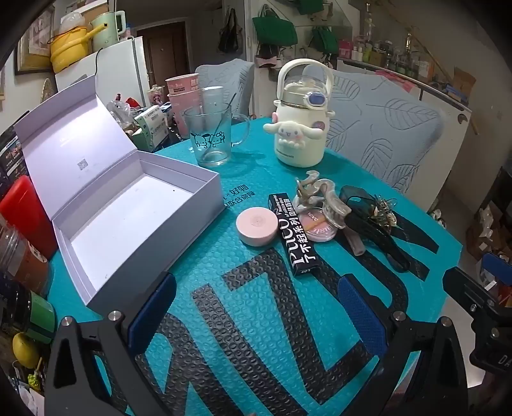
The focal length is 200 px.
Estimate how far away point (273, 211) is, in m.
0.256
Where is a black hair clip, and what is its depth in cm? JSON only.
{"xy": [381, 237], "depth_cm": 21.0}
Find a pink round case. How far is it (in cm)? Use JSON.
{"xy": [257, 226], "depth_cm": 22.7}
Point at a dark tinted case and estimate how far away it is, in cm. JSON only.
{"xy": [355, 197], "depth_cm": 23.9}
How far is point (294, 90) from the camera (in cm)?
25.4
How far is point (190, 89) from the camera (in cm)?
38.9
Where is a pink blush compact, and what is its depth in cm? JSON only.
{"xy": [320, 226], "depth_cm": 23.6}
